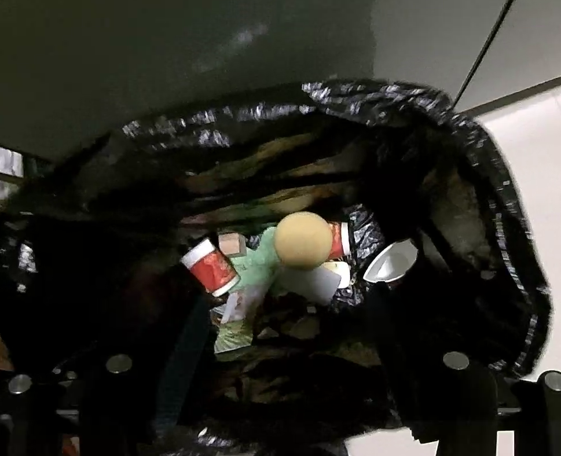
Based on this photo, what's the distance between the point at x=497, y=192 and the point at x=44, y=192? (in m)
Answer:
About 0.320 m
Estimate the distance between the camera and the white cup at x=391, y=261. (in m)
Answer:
About 0.499 m
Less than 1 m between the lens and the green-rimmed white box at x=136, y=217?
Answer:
Not visible
